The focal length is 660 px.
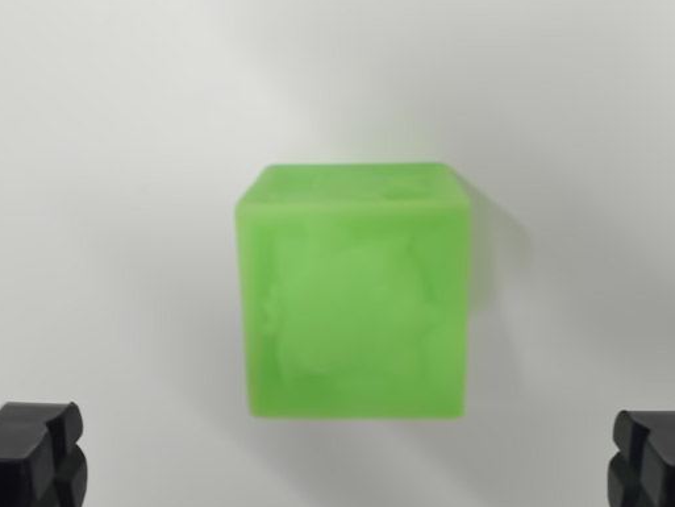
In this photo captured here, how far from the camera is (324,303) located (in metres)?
0.157

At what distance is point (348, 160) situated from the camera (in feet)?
0.650

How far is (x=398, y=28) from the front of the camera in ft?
0.615

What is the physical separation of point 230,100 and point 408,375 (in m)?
0.094

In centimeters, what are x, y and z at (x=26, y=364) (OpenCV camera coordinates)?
(-10.0, 3.6, 22.0)

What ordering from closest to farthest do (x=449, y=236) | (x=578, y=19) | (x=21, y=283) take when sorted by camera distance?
(x=449, y=236) → (x=578, y=19) → (x=21, y=283)

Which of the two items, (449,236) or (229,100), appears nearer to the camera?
(449,236)

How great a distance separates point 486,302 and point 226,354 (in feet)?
0.277

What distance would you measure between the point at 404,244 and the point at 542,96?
72mm

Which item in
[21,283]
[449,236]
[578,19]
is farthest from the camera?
[21,283]

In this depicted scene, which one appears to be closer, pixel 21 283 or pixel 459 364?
pixel 459 364

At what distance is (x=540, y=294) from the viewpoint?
0.679 ft

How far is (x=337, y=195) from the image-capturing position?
0.526ft

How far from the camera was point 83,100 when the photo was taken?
0.644ft

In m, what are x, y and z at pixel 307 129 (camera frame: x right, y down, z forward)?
(-0.009, -0.036, 0.196)

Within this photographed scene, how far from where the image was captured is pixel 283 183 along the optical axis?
0.576 feet

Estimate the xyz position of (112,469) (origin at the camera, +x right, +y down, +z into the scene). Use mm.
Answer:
(-76, 73, 230)

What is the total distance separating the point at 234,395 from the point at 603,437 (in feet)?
0.402

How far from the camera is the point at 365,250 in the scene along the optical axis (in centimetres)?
15.3

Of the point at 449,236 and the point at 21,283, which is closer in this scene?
the point at 449,236

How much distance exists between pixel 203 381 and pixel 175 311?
25 mm

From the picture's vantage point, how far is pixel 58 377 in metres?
0.221

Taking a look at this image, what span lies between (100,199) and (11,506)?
0.127 m
